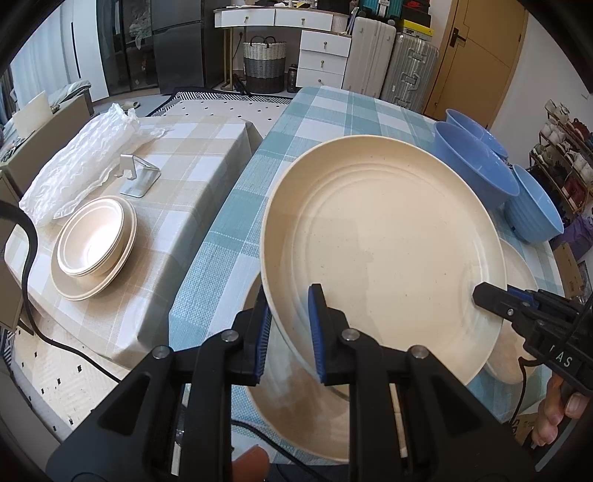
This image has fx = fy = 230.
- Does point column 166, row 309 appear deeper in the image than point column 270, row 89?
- no
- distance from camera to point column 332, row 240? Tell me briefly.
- Maybe 17.7 cm.
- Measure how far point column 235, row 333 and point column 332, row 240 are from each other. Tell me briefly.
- Somewhere around 11.7 cm.
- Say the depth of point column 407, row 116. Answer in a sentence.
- Point column 407, row 116 sits about 55.5 cm away.
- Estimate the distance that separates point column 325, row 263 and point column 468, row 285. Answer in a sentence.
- I get 14.3 cm.
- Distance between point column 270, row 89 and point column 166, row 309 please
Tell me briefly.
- About 210.3 cm apart.
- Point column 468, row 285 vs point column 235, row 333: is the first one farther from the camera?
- yes
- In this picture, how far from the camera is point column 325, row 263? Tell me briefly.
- Maybe 16.6 cm.
